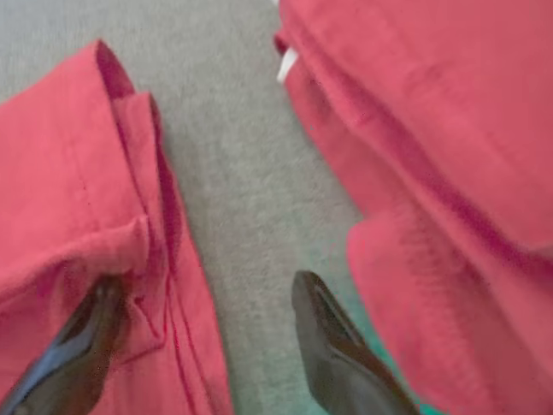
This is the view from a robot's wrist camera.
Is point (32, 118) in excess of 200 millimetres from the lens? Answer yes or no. No
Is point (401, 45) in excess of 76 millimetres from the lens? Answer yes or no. Yes
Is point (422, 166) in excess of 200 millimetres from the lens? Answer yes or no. No
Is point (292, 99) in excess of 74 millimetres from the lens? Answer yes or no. Yes
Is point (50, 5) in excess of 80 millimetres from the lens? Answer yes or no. Yes
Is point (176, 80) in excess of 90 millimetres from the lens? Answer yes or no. Yes
